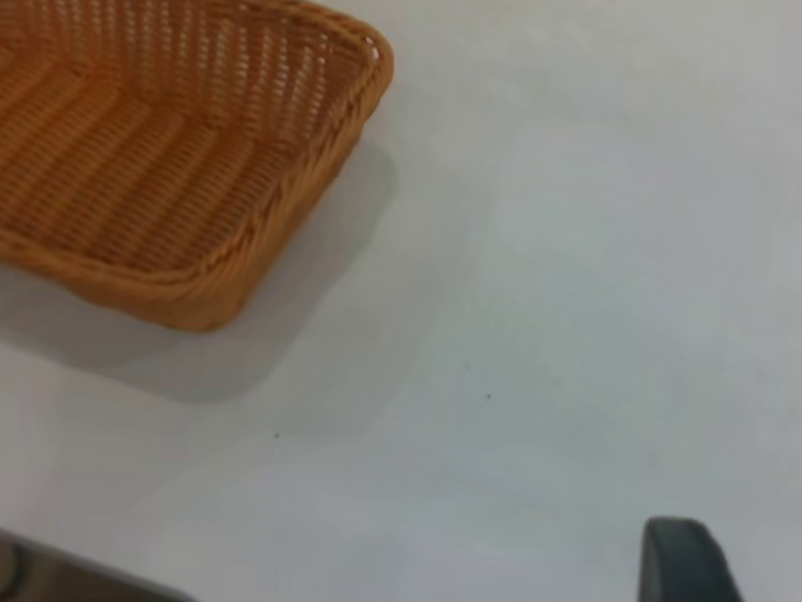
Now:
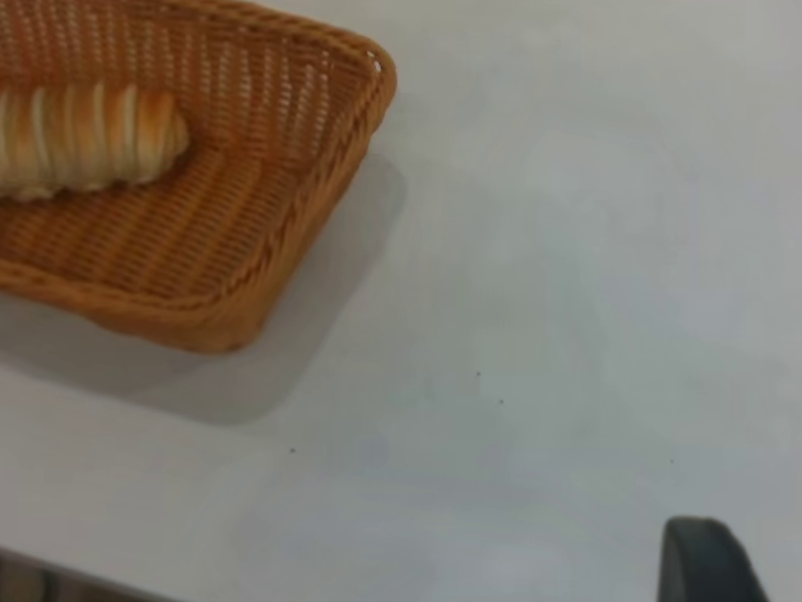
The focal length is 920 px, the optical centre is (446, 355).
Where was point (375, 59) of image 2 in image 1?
[373, 46]
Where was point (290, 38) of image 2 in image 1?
[289, 19]
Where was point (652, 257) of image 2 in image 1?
[642, 262]
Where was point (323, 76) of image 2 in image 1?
[321, 59]
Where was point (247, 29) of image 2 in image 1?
[248, 7]
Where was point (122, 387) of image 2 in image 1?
[98, 360]
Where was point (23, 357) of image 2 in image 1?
[0, 323]
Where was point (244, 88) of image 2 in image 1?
[241, 67]
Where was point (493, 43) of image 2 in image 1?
[496, 39]
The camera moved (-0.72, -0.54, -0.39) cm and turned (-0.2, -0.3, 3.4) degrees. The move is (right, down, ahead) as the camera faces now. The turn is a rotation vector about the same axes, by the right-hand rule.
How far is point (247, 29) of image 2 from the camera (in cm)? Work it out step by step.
In image 1: (248, 7)
Lens distortion: small
Corrected for the turn = (248, 7) rotated by (0.2, 0.3, -3.4) degrees = (232, 16)
Parallax in x = 232 - 247 = -15 px
Pixels from centre = 232 - 446 = -214 px
Depth = (focal length * move right - pixels from centre * move ahead) / parallax = (920 * (-0.72) - (-214) * (-0.39)) / (-15) = (-662.4 - 83.46) / (-15) = -745.86 / (-15) = 49.7 cm
